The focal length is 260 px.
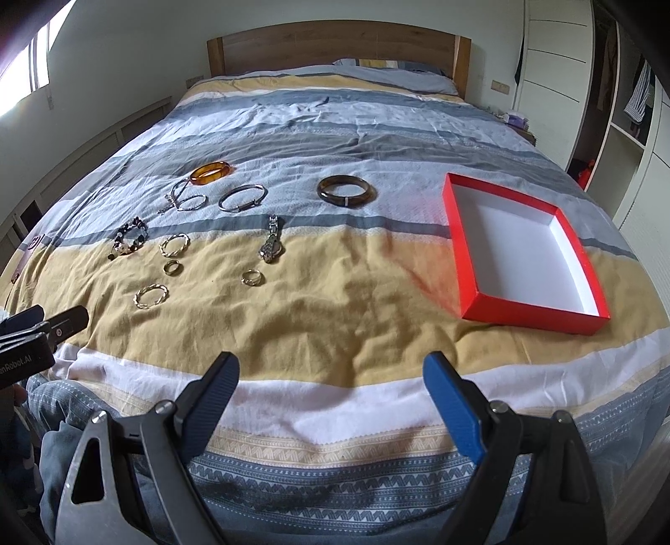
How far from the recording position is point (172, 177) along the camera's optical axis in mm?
408

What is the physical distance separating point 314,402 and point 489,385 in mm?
134

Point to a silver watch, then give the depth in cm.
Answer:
[271,246], 26.3 cm

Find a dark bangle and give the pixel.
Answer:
[344,191]

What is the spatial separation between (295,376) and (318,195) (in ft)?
0.790

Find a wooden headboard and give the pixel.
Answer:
(335, 48)

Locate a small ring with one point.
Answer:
[252,277]

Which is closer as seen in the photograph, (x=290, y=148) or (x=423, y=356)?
(x=423, y=356)

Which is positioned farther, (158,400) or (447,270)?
(447,270)

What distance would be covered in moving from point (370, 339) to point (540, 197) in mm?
455

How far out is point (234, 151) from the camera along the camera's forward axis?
454mm

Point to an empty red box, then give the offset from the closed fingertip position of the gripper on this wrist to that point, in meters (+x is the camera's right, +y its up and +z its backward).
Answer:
(465, 247), offset (0.122, 0.068, -0.083)

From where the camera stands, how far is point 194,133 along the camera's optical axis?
599mm

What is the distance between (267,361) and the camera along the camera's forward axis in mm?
184

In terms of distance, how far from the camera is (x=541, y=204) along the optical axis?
0.913ft

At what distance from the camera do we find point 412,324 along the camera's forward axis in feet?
0.685

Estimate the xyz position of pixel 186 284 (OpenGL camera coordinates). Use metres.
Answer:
(-0.146, -0.002, -0.230)

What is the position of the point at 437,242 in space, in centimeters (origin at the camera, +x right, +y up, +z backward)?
(12.0, 4.5, -27.1)

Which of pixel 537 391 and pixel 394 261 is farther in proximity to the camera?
pixel 394 261

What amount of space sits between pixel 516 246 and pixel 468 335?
16.2cm

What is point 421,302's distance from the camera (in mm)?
215

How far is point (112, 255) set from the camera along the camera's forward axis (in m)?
0.263
